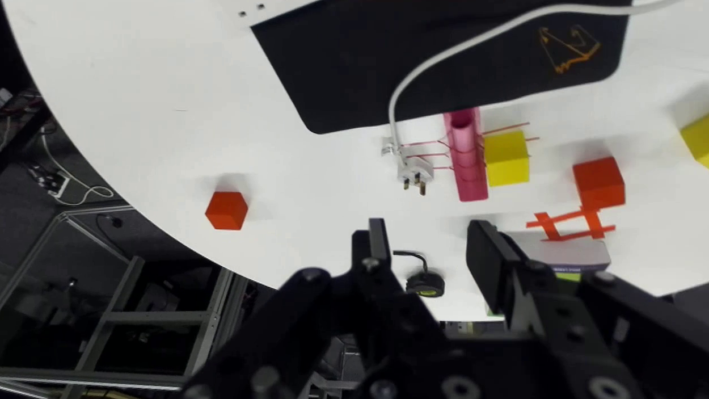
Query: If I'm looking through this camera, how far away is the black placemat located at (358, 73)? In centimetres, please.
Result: 45.6 cm
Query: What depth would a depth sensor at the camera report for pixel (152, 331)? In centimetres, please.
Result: 239.3 cm
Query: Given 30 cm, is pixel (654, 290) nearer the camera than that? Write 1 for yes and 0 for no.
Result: 0
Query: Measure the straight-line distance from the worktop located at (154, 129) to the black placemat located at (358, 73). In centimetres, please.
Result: 32.8 cm
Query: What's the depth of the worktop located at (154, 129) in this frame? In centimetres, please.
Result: 57.6 cm
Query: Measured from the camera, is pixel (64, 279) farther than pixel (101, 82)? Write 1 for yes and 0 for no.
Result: 1
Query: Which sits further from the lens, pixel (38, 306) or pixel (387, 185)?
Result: pixel (38, 306)
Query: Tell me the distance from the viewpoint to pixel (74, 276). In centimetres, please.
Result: 288.5 cm
